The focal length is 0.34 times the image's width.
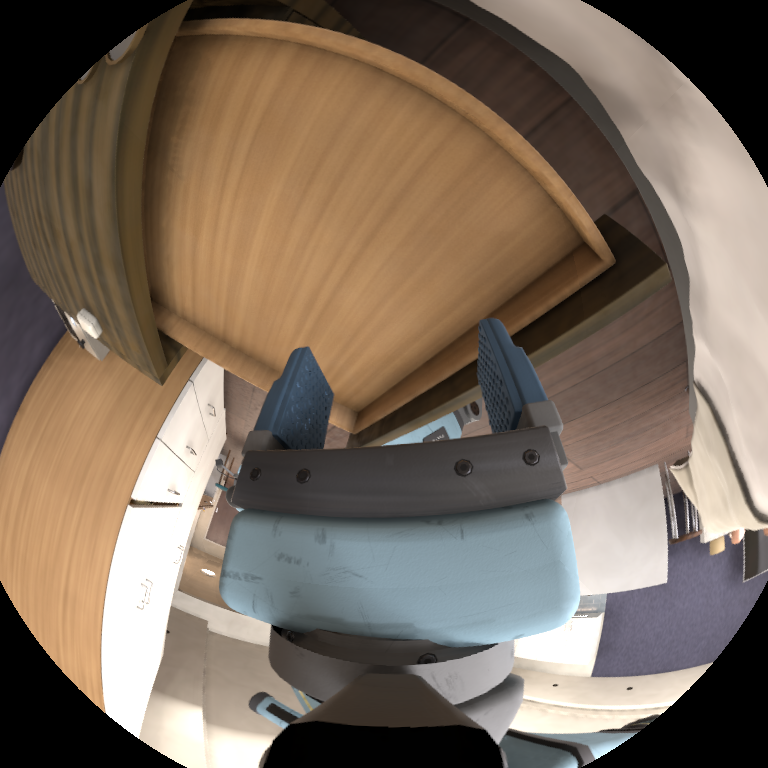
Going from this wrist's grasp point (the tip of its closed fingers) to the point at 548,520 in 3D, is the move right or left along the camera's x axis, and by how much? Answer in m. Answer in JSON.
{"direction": "right", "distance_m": 0.030}

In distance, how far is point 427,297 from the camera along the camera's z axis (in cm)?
23.6

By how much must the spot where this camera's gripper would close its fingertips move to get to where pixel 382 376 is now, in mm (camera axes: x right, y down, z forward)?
(-9, 2, 217)

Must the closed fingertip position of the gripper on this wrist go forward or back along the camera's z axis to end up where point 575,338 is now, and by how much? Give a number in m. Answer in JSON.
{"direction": "forward", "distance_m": 0.024}

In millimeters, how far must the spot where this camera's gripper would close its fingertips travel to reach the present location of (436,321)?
144

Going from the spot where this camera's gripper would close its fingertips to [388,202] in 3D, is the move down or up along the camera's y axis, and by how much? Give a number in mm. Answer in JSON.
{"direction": "up", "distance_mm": 130}

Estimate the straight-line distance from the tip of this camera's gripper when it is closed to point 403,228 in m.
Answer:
0.13

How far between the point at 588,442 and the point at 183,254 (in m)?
1.59

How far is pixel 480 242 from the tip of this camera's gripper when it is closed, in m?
0.14

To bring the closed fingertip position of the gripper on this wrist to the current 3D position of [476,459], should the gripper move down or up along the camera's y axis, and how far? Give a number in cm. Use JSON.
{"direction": "down", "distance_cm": 3.0}

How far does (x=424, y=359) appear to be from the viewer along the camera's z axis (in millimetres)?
305

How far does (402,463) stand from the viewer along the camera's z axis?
6.4cm

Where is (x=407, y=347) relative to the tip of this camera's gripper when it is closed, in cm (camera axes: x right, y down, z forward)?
(2.0, -3.0, 16.4)

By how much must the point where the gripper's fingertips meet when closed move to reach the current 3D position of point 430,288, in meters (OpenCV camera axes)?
(0.036, -0.077, 0.096)

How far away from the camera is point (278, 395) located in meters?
0.10

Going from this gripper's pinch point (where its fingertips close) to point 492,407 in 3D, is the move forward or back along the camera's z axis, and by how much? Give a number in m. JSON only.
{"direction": "back", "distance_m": 0.027}

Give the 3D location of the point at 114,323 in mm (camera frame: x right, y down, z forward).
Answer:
(-363, -81, 207)

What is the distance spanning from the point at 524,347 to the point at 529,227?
9.9 centimetres

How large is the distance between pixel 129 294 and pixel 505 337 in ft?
1.05

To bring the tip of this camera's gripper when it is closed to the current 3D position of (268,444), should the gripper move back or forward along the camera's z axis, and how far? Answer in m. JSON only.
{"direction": "back", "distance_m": 0.044}
